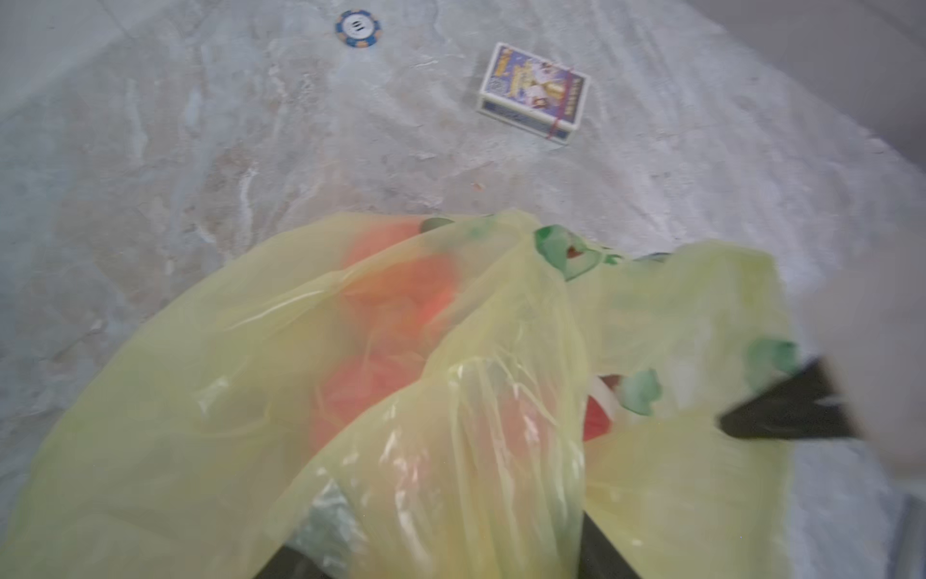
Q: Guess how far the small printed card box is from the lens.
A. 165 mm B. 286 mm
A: B. 286 mm
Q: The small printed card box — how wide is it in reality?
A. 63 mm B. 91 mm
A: B. 91 mm
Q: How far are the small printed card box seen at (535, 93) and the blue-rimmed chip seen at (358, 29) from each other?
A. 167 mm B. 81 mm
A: A. 167 mm
